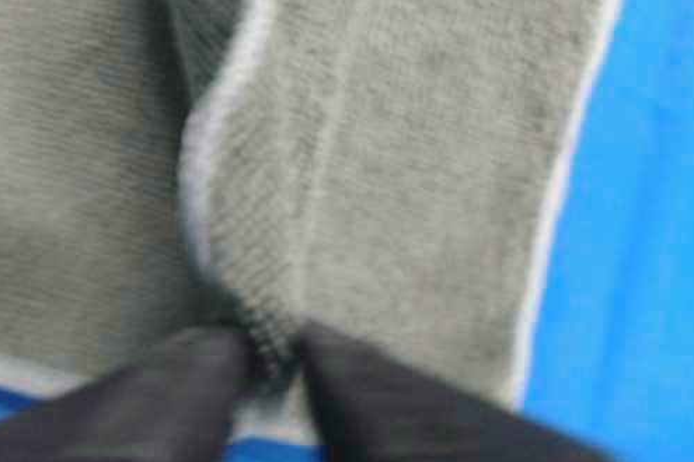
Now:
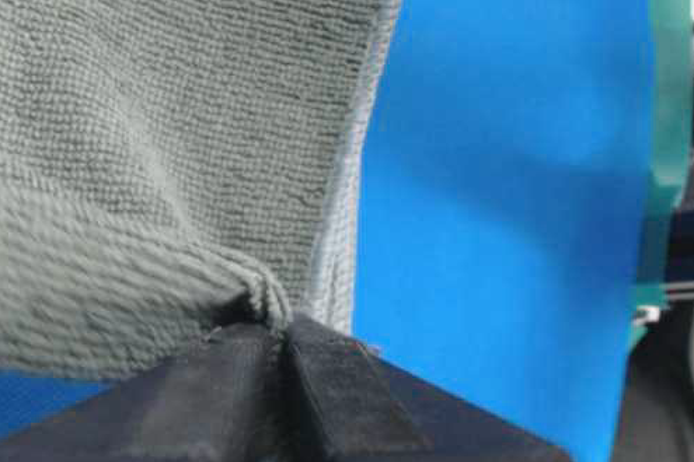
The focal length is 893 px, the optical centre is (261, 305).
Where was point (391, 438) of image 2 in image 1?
on the gripper
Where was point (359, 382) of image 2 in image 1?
on the gripper
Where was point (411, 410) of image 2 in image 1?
on the gripper
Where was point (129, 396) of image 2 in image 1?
on the gripper
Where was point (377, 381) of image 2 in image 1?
on the gripper
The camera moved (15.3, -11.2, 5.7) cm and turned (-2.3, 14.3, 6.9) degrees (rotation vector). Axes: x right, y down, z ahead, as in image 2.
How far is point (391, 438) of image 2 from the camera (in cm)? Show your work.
Match in image 1: it moves with the camera, so can't triangulate
Depth by eye ≈ 8.6 cm
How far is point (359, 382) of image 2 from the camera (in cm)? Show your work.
Match in image 1: it moves with the camera, so can't triangulate
Depth by eye ≈ 10.7 cm
